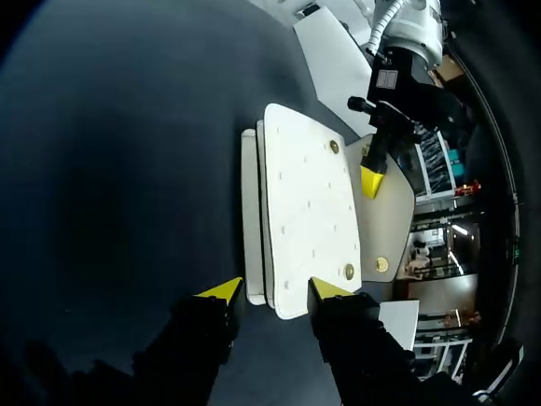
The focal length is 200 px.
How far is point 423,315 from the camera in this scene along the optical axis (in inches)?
77.20

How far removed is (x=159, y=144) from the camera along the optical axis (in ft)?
0.479

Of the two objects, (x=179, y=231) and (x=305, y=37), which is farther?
(x=305, y=37)

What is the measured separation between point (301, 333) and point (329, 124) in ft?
1.406

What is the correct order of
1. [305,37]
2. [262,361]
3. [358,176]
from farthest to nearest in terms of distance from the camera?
[305,37] → [358,176] → [262,361]

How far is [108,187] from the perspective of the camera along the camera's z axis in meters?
0.110

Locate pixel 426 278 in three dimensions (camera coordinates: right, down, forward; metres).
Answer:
(3.120, 1.509, 2.813)

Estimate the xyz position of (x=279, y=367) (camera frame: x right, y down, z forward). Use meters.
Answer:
(0.010, 0.211, 0.189)

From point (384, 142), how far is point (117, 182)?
10.60 inches

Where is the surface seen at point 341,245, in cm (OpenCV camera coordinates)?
(7.6, 4.5, 19.7)

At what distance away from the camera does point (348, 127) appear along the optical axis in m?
0.534

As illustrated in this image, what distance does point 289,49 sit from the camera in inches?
14.92

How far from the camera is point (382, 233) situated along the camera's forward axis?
0.685ft

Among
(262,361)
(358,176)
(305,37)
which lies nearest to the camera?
(262,361)

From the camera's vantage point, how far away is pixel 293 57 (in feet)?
1.246

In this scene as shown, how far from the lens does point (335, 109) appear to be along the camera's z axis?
45.7 centimetres

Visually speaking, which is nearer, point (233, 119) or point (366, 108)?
point (366, 108)

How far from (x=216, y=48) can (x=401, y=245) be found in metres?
0.351

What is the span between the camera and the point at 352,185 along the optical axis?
25.4 cm

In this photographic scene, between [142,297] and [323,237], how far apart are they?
0.167 meters

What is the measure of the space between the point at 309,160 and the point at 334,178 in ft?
0.136

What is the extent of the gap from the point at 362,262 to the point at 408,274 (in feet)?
14.021

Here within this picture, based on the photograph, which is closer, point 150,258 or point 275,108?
point 150,258
